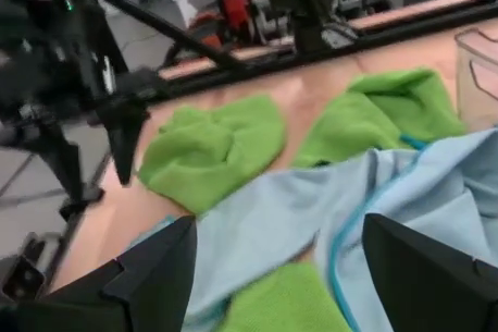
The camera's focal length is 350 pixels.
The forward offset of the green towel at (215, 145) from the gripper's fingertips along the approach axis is 0.302 m.
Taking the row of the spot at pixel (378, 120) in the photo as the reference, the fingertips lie below it.
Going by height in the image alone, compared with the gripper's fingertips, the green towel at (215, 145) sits higher.
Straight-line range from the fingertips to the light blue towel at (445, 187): 0.231 m.
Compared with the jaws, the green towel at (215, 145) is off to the left.
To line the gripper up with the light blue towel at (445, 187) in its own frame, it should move 0.151 m to the right and 0.058 m down.
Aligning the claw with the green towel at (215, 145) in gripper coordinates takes 0.046 m to the left and 0.064 m down.
